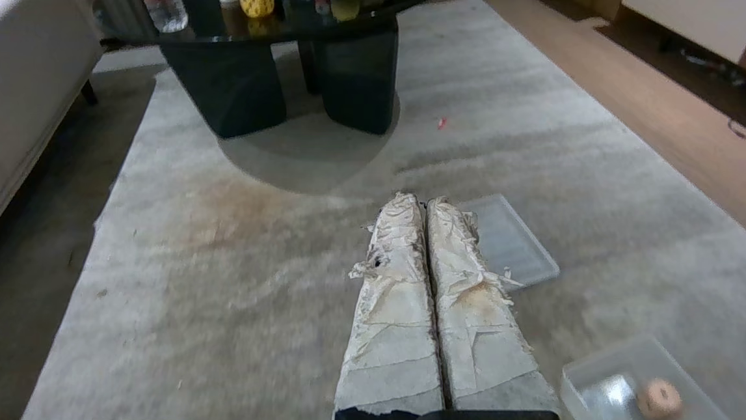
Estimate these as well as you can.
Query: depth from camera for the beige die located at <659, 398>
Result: 646 millimetres
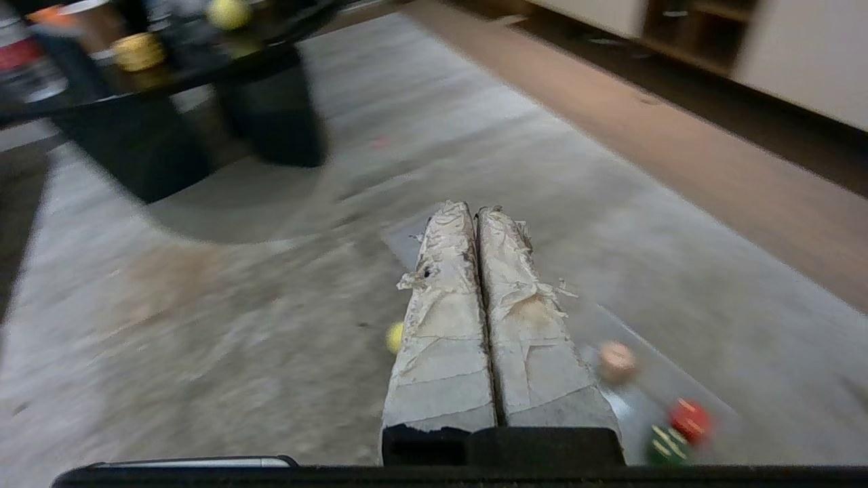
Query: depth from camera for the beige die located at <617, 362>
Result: 707 millimetres
